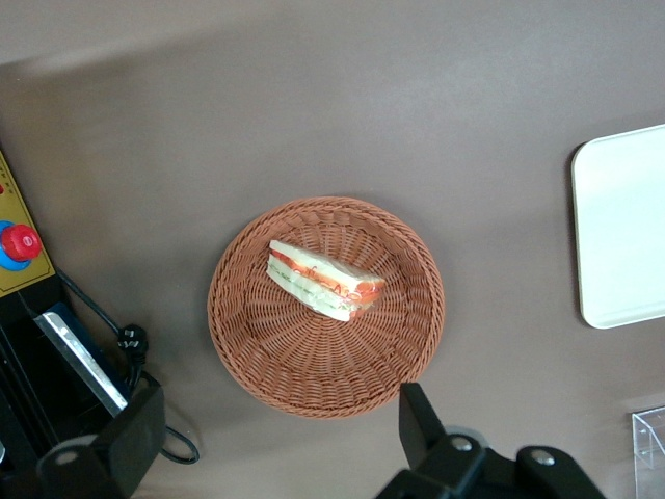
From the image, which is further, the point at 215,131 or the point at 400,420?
the point at 215,131

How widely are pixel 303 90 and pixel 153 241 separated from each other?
275mm

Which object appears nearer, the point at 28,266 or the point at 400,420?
the point at 400,420

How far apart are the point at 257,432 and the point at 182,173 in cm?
38.9

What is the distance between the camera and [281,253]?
0.490 metres

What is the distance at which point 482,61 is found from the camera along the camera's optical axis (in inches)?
19.36

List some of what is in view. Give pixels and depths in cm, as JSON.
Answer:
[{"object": "sandwich", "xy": [323, 280], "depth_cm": 44.0}, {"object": "round reddish-brown woven basket", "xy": [311, 386], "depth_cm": 55.8}, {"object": "red button", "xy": [20, 245], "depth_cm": 44.9}, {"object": "cream tray", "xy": [621, 239], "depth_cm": 54.6}]

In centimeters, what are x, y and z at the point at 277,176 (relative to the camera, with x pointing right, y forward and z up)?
(-7.4, 51.4, 10.0)

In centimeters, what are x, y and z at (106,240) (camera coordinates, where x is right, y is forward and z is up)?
(-30.1, 52.7, 1.9)

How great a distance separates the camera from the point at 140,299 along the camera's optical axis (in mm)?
547

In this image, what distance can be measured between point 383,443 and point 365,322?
8.17 inches

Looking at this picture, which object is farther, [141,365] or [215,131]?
[141,365]

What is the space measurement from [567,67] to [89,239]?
2.122 ft

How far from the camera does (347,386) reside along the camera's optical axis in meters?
0.559

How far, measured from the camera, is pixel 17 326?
435mm

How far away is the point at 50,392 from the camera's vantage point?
0.460 m

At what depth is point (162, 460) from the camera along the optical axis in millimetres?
607

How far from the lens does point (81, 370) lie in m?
0.457
